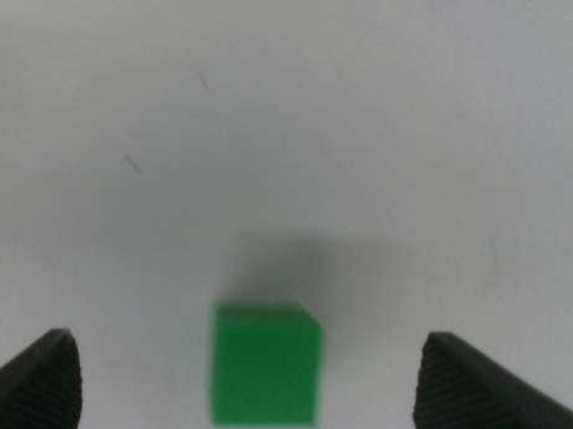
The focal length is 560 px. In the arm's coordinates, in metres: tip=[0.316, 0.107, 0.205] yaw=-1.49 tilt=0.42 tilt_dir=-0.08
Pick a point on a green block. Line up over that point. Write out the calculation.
Green block: pixel (266, 337)
Going straight down, the gripper lands at: (207, 306)
Offset right in the picture ≈ 0.024 m
Offset up in the picture ≈ -0.010 m
Picture right, in the arm's axes = (cos(yaw), sin(yaw)) = (cos(-1.49), sin(-1.49)) = (0.081, -0.997)
Picture up, in the arm's axes = (-sin(yaw), cos(yaw)) = (0.997, 0.081)
Move = offset right * picture right + offset up * picture up = 0.024 * (0.081, -0.997) + (-0.010) * (0.997, 0.081) = (-0.008, -0.025) m
Goal = tip + move = (0.316, 0.107) + (-0.008, -0.025) = (0.308, 0.082) m
Length of the move = sqrt((-0.008)^2 + (-0.025)^2) = 0.026 m
Lined up before the move (within 0.02 m)? 0.026 >= 0.02, so no
